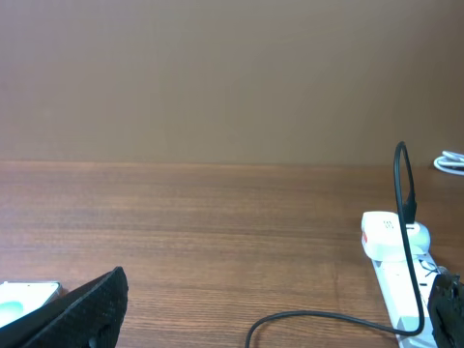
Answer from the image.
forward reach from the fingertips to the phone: 6 in
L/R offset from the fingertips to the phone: left by 11 in
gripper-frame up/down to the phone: down by 7 in
